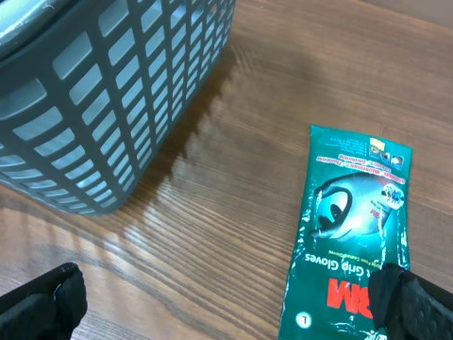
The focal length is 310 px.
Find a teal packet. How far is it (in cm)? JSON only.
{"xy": [351, 236], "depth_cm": 35.3}
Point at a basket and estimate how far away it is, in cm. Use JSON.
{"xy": [66, 76], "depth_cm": 16.2}
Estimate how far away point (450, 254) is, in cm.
36.8
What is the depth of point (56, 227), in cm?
35.4
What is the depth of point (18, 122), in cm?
15.7
